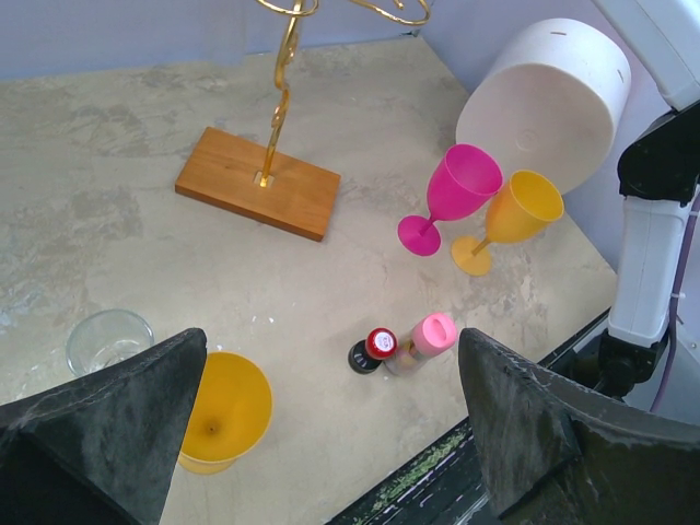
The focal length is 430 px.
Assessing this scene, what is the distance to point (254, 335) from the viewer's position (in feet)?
1.724

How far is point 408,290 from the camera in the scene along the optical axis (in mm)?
629

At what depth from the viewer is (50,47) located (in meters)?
0.590

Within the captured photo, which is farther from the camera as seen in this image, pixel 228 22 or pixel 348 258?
pixel 228 22

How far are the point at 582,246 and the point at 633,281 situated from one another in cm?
34.5

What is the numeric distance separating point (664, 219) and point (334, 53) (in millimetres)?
663

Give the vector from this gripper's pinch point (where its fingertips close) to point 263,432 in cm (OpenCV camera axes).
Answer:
(-6.2, 10.2, 17.5)

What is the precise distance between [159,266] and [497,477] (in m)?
0.507

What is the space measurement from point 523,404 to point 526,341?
0.610m

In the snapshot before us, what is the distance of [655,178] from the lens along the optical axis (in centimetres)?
40.3

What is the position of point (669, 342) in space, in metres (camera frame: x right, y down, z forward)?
(0.425, 0.104, 0.568)

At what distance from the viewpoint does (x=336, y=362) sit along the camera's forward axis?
543 millimetres

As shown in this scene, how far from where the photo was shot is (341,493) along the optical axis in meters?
0.473

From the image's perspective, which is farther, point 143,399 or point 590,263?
point 590,263

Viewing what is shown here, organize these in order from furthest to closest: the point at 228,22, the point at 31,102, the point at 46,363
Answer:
1. the point at 228,22
2. the point at 31,102
3. the point at 46,363

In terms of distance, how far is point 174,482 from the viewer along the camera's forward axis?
0.428m

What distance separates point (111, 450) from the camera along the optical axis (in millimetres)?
89

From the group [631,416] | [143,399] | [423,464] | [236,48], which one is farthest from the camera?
[236,48]

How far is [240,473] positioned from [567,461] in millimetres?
450

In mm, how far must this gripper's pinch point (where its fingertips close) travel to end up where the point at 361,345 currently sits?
398

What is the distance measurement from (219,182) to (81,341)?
262 mm

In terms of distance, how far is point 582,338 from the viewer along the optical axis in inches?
27.20

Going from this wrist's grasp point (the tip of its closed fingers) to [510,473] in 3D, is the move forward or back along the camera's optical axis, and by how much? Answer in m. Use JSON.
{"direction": "back", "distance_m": 0.047}

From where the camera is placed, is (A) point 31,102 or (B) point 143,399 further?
(A) point 31,102

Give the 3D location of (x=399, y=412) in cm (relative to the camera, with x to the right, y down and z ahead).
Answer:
(5.6, 18.6, 53.8)

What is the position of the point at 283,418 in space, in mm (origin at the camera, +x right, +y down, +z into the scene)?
(-83, 176, 491)

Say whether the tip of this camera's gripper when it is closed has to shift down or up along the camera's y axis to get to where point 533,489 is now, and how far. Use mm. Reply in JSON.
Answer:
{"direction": "down", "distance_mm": 22}
